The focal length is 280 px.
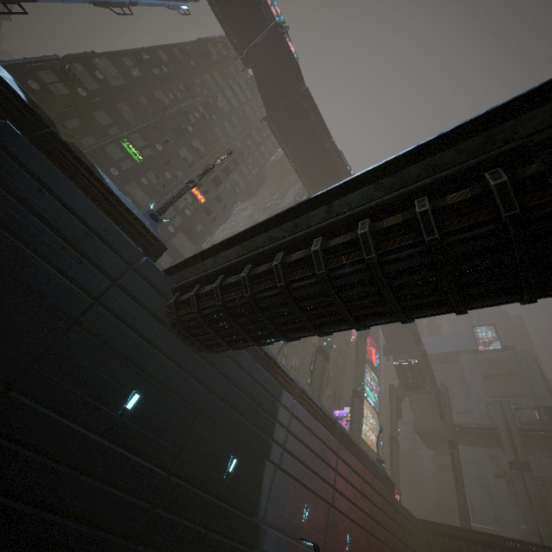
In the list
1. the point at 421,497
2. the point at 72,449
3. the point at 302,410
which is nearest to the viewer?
the point at 72,449

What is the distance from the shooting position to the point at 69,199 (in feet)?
32.0

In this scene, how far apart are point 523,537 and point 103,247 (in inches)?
2477

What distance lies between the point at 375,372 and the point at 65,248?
58.0 m

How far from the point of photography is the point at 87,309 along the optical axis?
938 centimetres

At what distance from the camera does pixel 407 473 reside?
6078 cm

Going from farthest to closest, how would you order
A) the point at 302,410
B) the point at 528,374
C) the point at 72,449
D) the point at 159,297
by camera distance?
1. the point at 528,374
2. the point at 302,410
3. the point at 159,297
4. the point at 72,449

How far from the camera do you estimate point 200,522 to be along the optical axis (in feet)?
34.3

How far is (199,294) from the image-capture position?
10.4m

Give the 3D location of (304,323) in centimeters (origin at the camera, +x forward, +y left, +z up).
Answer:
(867, -91, -150)

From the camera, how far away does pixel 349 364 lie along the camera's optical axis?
53.4 m

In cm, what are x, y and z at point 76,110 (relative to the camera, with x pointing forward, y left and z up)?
(2255, 1631, 1349)

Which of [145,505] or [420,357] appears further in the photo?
[420,357]

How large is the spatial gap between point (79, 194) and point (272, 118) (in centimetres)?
2666

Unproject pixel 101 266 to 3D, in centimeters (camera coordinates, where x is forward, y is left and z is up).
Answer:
(1003, 635, 33)

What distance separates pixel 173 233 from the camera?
82.7 feet

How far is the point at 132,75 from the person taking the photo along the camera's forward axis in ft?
86.1

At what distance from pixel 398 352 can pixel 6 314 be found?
44.8 metres

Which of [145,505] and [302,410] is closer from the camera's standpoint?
[145,505]

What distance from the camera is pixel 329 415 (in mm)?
21062

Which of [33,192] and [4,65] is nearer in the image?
[33,192]

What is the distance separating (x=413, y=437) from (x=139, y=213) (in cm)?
7754

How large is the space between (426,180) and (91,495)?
12.6 m
